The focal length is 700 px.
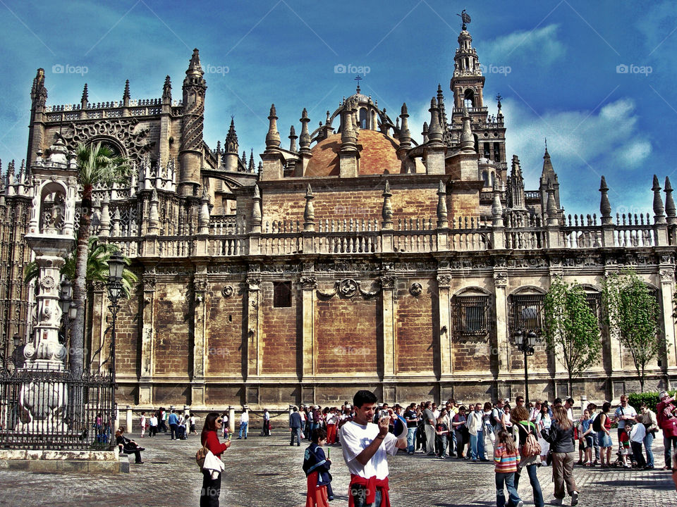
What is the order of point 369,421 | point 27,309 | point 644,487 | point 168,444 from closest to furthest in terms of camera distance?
point 369,421 → point 644,487 → point 168,444 → point 27,309

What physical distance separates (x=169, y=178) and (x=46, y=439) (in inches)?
1169

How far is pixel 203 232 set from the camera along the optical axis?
31266 millimetres

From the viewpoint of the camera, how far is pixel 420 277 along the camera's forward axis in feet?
96.8

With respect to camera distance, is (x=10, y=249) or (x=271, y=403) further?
(x=10, y=249)

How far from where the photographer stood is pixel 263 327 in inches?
1173

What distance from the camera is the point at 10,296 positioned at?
44125 millimetres

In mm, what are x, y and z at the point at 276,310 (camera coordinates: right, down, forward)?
(-2652, 2442, 29906)

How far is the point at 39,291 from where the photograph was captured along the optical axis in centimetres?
1722

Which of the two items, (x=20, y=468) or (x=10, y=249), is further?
(x=10, y=249)

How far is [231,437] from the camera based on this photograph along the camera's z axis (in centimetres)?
2605

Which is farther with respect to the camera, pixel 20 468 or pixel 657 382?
pixel 657 382

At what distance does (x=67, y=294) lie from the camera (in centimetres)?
2178

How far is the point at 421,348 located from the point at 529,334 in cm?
795

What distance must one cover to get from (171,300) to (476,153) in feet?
54.9

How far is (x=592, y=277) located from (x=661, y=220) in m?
3.71

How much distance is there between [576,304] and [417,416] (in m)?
8.27

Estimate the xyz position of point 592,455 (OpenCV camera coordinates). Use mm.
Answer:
(6146, 4884, 17016)

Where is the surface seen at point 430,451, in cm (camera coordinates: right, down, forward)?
(270, 581, 2067)

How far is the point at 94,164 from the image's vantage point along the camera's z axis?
2227cm

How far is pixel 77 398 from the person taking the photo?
15.4 metres

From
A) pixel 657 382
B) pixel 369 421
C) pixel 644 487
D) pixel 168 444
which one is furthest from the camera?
pixel 657 382

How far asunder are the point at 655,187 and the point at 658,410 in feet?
59.9
